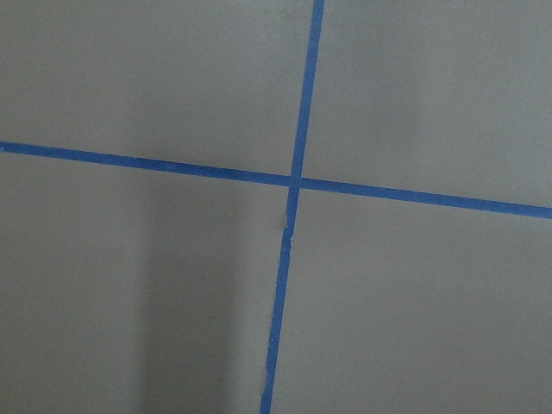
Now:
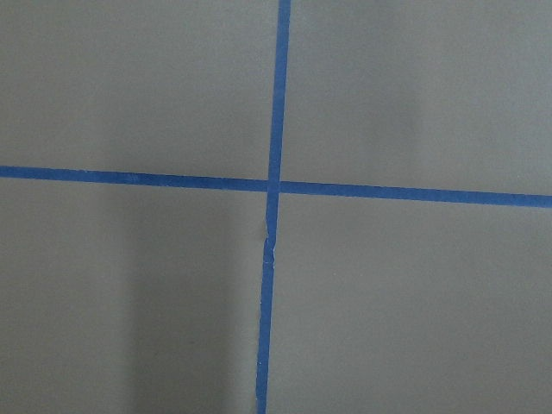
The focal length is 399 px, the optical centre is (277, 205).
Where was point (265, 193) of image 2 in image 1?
[286, 187]
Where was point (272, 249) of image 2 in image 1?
[290, 238]
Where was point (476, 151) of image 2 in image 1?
[477, 162]
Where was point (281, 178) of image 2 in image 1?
[302, 175]
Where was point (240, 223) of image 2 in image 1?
[262, 213]
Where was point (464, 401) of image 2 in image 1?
[453, 386]
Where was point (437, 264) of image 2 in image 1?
[437, 261]
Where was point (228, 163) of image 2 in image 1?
[255, 158]
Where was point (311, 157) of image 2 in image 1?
[330, 158]
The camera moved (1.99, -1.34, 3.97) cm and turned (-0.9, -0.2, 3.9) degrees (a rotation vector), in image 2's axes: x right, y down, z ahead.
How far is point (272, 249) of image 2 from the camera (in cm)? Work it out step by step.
In image 1: (290, 238)
Lens distortion: small
Without the rotation = (290, 238) rotated by (0.9, 0.2, -3.9) degrees = (293, 231)
Shift in x = 293 - 272 = 21 px
Pixels from centre = 293 - 277 = 16 px
Depth = (focal length * move right - pixels from centre * move ahead) / shift = (399 * 1.99 - 16 * 3.97) / 21 = (794.01 - 63.52) / 21 = 730.49 / 21 = 34.8 cm
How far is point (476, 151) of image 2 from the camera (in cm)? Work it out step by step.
In image 1: (477, 162)
Lens distortion: small
Without the rotation = (477, 162) rotated by (0.9, 0.2, -3.9) degrees = (476, 142)
Shift in y = 142 - 151 = -9 px, too small to triangulate
Estimated depth: about 33.5 cm
